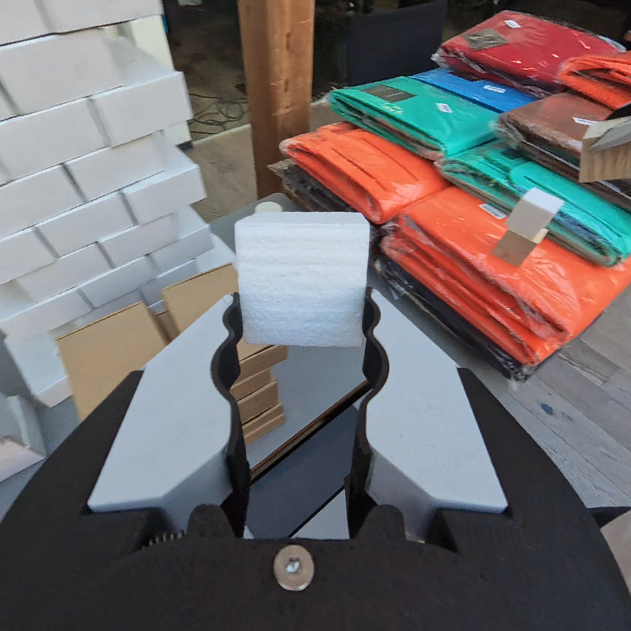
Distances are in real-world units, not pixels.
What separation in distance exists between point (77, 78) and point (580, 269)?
2.437 ft

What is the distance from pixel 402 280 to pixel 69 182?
0.580 m

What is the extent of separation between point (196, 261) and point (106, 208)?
18.0 cm

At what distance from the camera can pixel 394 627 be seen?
0.143ft

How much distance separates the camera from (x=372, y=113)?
81.0cm

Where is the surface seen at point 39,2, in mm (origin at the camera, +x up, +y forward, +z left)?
(274, 305, 243)

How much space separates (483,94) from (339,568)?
3.693 ft

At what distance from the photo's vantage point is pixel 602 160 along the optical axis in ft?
1.336

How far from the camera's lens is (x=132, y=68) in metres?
0.412

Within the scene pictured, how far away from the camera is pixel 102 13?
13.05 inches

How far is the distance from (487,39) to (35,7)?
42.93 inches

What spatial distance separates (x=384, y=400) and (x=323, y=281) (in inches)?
2.39

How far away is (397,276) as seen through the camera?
73.8 cm

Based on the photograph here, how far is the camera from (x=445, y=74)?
0.994 m

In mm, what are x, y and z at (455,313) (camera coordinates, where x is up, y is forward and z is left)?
(3, 667, -263)

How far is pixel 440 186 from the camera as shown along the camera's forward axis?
75.1 cm

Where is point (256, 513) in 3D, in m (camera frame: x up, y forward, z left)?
(-0.304, 0.519, 0.092)

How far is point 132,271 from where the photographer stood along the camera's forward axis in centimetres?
52.9
